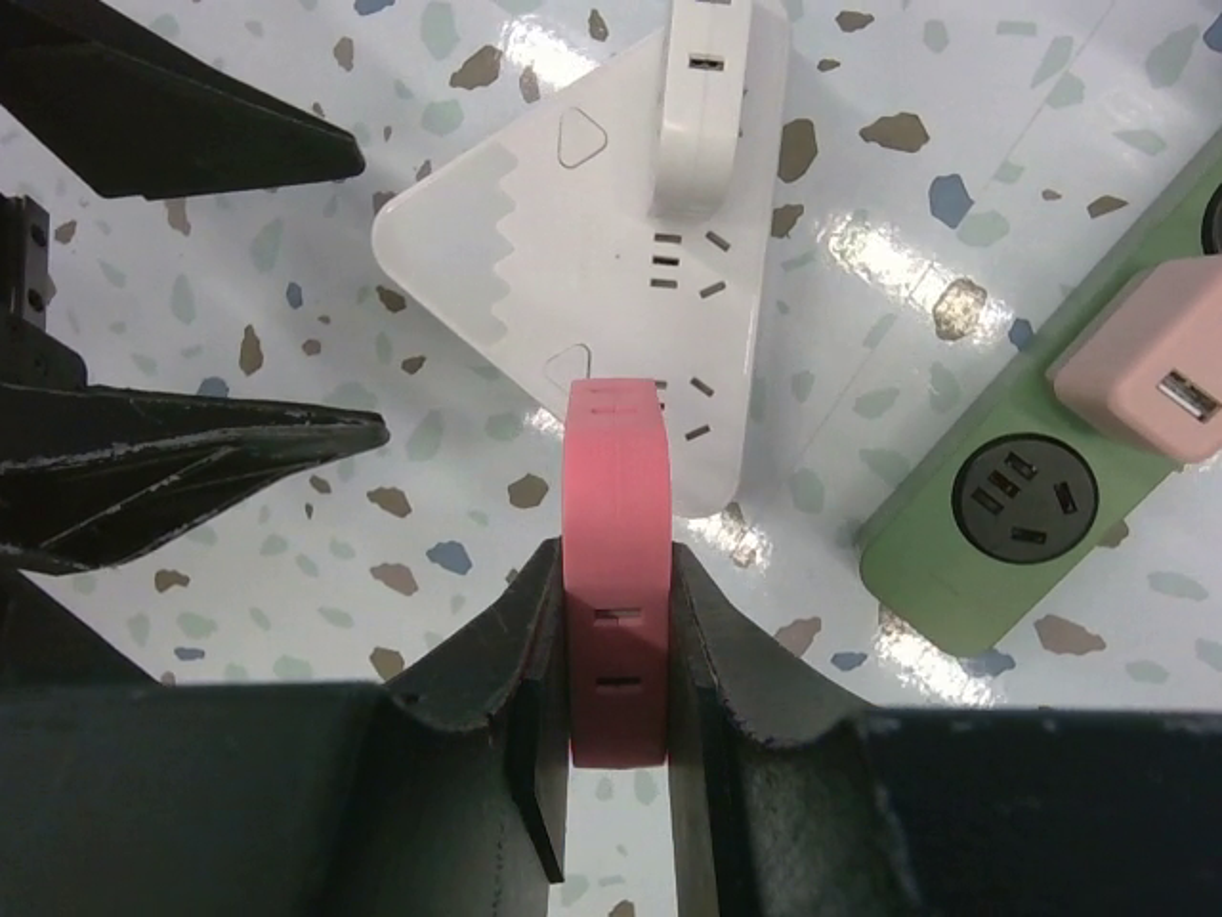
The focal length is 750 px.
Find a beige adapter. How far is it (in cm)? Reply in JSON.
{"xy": [1156, 383], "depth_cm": 15.2}
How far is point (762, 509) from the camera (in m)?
0.25
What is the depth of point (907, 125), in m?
0.22
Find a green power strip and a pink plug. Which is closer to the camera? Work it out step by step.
Green power strip: pixel (1022, 507), depth ≈ 20.4 cm
Pink plug: pixel (617, 516), depth ≈ 11.0 cm
Compare the depths: 11.0 < 20.4
Answer: pink plug
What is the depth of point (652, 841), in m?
0.29
